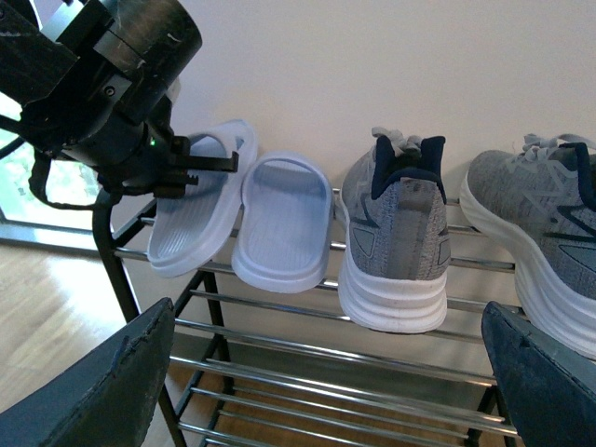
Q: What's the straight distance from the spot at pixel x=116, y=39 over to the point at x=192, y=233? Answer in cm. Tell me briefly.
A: I get 16.3 centimeters.
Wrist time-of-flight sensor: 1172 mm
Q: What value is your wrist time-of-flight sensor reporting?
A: 1172 mm
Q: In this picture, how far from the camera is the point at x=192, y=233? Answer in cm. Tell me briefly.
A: Depth: 32.8 centimeters.
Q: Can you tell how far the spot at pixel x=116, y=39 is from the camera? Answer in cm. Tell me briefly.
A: About 20.9 centimeters.
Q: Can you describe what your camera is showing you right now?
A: I see a metal-barred shoe rack against a pale wall, holding a pair of light slip-on sandals and a pair of grey shoes with thick white soles, with dark gripper parts at the edges of the view.
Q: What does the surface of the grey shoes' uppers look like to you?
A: It looks like a speckled, knitted fabric.
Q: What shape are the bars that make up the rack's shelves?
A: They are long, thin, straight rods.
